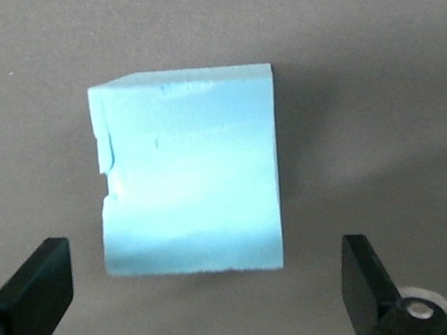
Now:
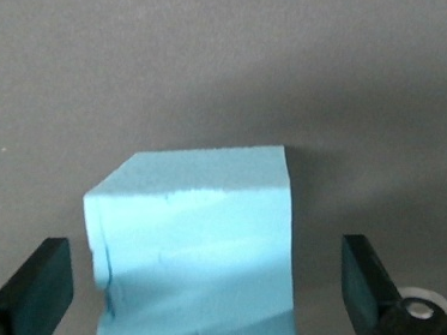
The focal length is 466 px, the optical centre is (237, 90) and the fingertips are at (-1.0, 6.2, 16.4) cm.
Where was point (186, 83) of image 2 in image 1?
[179, 7]
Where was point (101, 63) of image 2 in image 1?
out of view
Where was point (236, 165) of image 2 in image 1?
[226, 72]
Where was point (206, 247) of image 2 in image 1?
[198, 132]
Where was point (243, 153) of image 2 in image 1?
[233, 68]
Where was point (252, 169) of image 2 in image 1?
[239, 72]
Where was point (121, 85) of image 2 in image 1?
[119, 10]
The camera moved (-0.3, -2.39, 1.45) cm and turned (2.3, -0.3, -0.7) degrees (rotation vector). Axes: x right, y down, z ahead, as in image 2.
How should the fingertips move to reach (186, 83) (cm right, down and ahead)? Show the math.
Same point in image 1: (179, 7)
Lens distortion: small
Without the rotation = (179, 7) rotated by (-2.3, 0.3, 0.7) degrees = (183, 26)
Parallax in y = 26 - 83 = -57 px
Pixels from centre = 26 - 90 = -64 px
Depth = (focal length * move down - pixels from centre * move ahead) / parallax = (466 * (-2.39) - (-64) * 1.45) / (-57) = (-1113.74 - (-92.8)) / (-57) = -1020.94 / (-57) = 17.9 cm
Right of the camera = (x - centre x) * depth / focal length = (186 - 237) * 17.9 / 466 = -2.0 cm
Down from the camera = (y - centre y) * depth / focal length = (83 - 90) * 17.9 / 466 = -0.3 cm
Offset = (right, down, depth) - fingertips = (-2.0, -0.3, 17.9) - (-1.0, 6.2, 16.4) = (-1.0, -6.5, 1.5) cm
Between the fingers? no
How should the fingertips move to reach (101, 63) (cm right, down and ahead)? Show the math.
Same point in image 1: out of view, so can't triangulate
Depth ~ 17.9 cm
Right of the camera = (x - centre x) * depth / focal length = (101 - 237) * 17.9 / 466 = -5.2 cm
Down from the camera = (y - centre y) * depth / focal length = (63 - 90) * 17.9 / 466 = -1.0 cm
Offset = (right, down, depth) - fingertips = (-5.2, -1.0, 17.9) - (-1.0, 6.2, 16.4) = (-4.2, -7.2, 1.5) cm
Between the fingers? no
